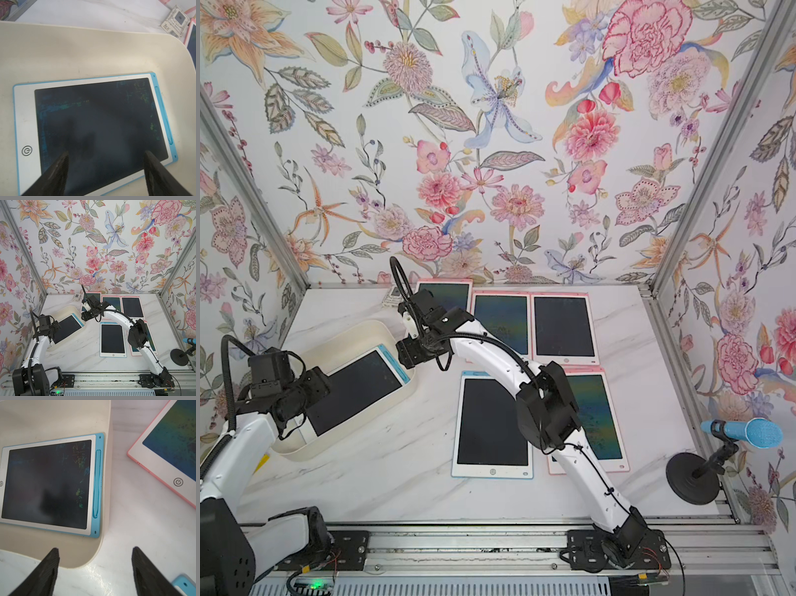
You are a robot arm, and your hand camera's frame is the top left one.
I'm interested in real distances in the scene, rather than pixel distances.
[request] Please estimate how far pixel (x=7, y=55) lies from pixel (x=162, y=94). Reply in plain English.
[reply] Estimated: 11.5 inches.
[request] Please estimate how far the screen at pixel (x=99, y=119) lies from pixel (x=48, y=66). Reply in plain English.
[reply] Estimated: 4.9 inches.
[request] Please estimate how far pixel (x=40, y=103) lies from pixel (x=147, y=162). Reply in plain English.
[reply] Estimated: 6.5 inches.
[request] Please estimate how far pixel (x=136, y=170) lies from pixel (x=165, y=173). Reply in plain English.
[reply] Estimated: 6.3 inches.
